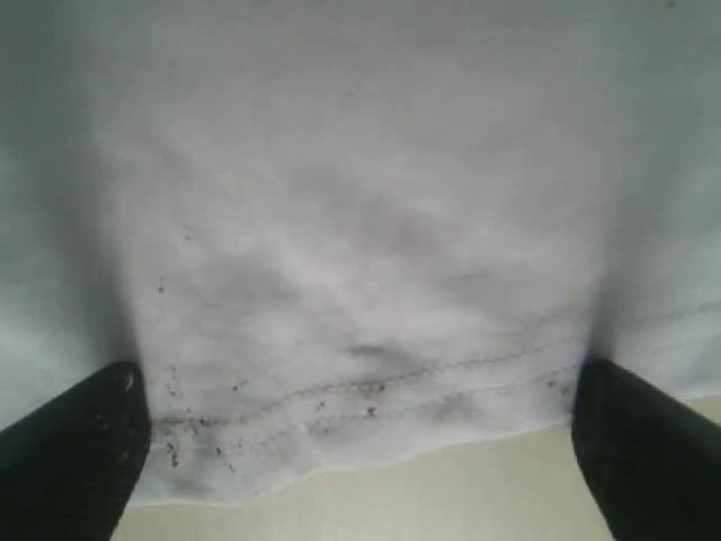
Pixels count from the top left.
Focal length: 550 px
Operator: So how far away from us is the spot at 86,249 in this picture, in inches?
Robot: Approximately 4.6 in.
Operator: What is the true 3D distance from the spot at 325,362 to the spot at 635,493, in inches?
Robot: About 2.5 in, straight-line.
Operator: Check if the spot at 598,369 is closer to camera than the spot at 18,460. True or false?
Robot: False.
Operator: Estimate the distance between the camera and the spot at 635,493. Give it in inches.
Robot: 3.9 in from the camera.
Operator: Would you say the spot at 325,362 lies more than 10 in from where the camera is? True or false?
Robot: False.
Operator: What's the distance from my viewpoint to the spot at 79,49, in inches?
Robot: It's about 4.2 in away.
